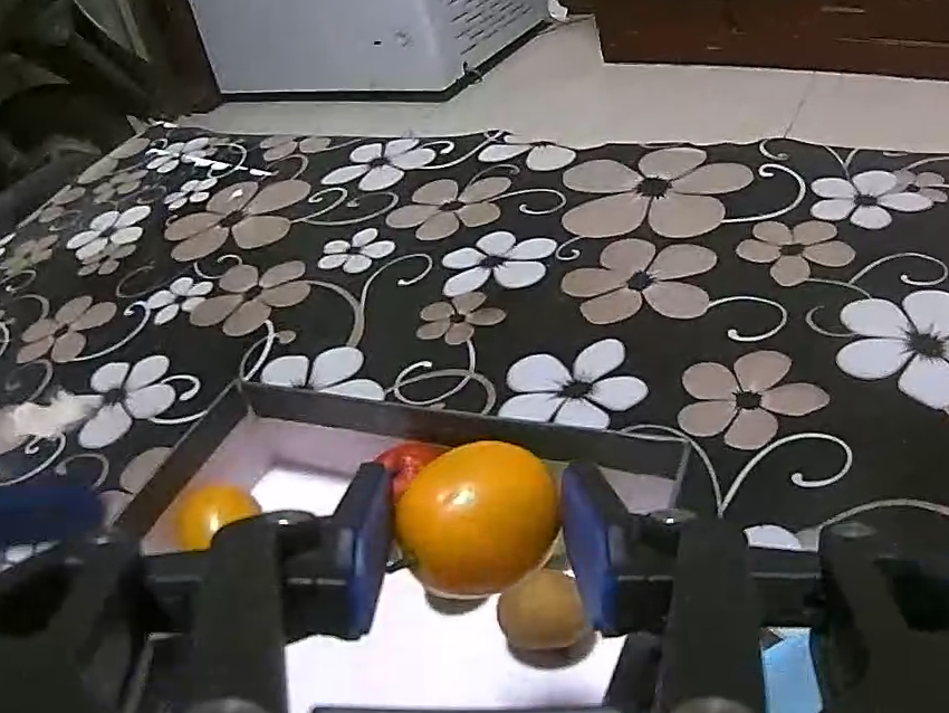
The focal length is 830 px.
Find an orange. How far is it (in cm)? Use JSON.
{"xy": [480, 512], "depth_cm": 12.9}
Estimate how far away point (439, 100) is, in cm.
193.8
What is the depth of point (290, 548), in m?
0.10
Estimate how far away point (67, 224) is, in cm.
61.3
